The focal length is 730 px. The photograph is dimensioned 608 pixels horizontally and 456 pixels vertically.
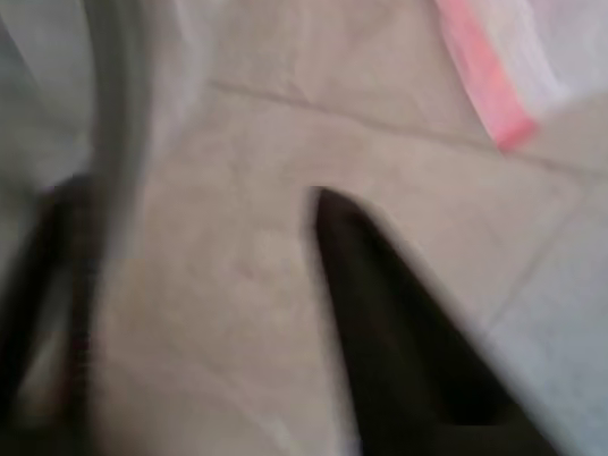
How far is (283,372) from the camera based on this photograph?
608 mm

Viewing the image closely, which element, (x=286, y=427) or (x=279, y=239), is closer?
(x=279, y=239)

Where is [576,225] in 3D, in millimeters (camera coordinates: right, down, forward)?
(180, -2, 537)

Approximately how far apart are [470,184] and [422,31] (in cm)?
11.9

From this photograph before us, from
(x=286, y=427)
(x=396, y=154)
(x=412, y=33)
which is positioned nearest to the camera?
(x=412, y=33)

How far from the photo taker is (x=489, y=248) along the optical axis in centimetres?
54.6

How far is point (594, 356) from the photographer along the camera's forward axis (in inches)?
24.52

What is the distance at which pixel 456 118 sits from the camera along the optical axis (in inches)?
18.69

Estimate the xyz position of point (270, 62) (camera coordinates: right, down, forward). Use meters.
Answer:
(-0.022, -0.099, 0.440)

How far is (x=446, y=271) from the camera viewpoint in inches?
21.93

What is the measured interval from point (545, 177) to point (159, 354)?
0.315 meters

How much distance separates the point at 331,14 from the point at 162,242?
200 millimetres

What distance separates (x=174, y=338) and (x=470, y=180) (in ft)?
0.832

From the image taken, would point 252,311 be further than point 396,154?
Yes

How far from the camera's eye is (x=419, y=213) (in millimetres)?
521

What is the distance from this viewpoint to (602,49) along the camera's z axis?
0.433 m

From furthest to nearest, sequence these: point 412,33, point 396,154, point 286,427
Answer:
point 286,427 → point 396,154 → point 412,33

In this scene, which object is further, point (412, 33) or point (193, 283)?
point (193, 283)

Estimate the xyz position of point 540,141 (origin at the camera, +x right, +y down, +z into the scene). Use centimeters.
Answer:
(14.4, -5.4, 49.1)

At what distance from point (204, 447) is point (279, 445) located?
6.9 centimetres

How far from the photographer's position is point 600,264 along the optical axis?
0.562m

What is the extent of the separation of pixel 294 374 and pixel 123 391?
15.0 cm

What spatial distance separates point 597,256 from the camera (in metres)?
0.557
